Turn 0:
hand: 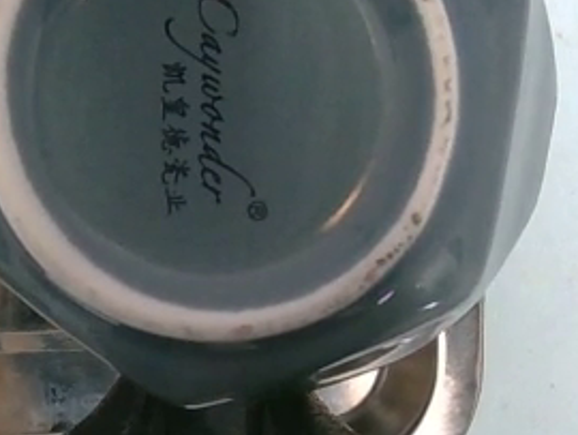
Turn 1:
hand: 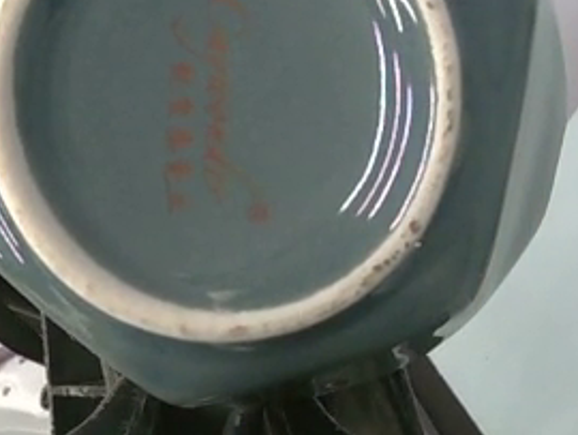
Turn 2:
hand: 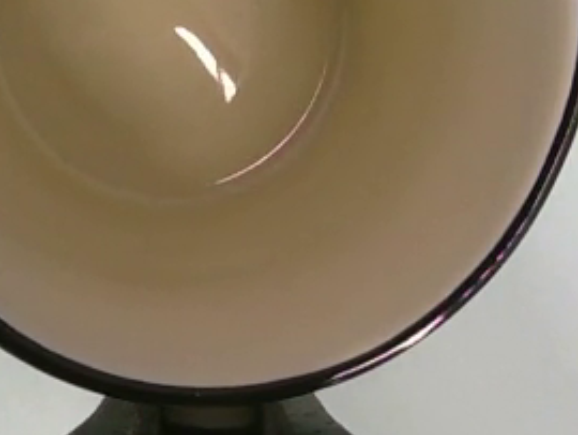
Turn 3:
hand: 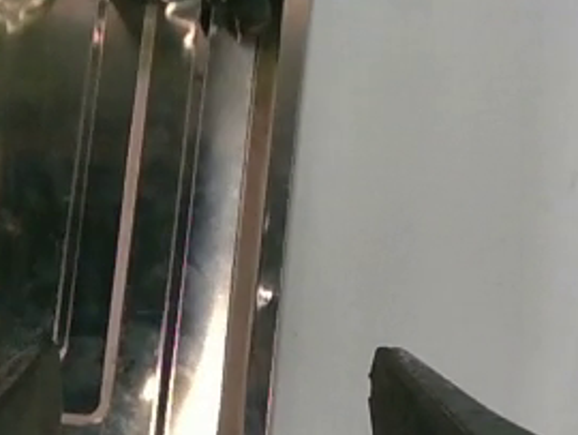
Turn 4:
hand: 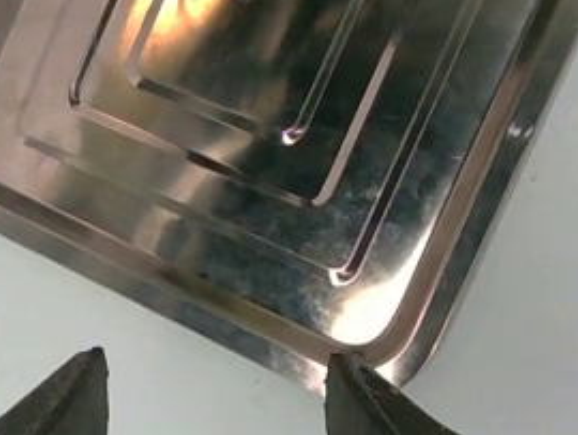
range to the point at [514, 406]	31.3 cm
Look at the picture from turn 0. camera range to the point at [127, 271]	7.9 cm
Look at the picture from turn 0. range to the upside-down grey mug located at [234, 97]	8.0 cm
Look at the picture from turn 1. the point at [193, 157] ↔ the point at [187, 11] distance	1.4 cm
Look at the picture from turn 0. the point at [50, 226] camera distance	7.7 cm
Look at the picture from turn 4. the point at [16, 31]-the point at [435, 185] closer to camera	the point at [435, 185]
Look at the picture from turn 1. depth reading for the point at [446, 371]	72.0 cm
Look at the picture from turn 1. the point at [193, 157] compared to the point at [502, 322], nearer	the point at [193, 157]
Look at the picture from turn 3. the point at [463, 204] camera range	33.1 cm
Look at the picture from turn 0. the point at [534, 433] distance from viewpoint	21.0 cm
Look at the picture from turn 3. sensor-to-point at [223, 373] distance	32.0 cm
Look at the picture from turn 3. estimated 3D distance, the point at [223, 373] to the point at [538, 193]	13.9 cm
